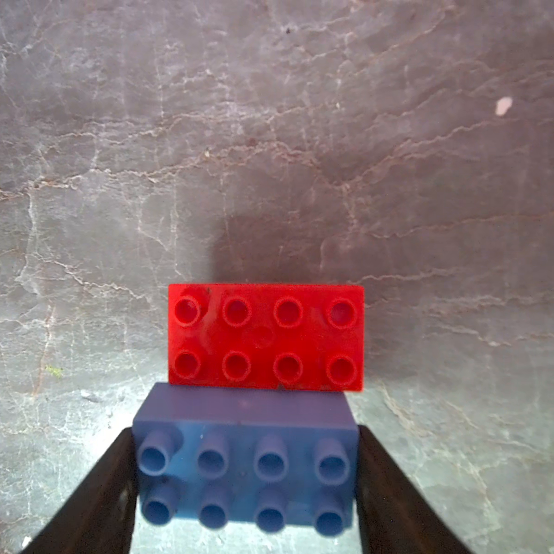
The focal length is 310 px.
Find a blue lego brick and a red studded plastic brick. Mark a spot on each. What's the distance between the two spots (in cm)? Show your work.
Blue lego brick: pixel (244, 454), depth ≈ 8.5 cm
Red studded plastic brick: pixel (250, 335), depth ≈ 10.0 cm
Offset in the image plane ≈ 2.8 cm
Depth offset = 10.0 - 8.5 = 1.5 cm
Straight-line distance = √(offset in the image plane² + depth offset²) = √(2.8² + 1.5²) = 3.2 cm
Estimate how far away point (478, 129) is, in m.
0.128
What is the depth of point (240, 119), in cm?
13.7
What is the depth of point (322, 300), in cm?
9.7
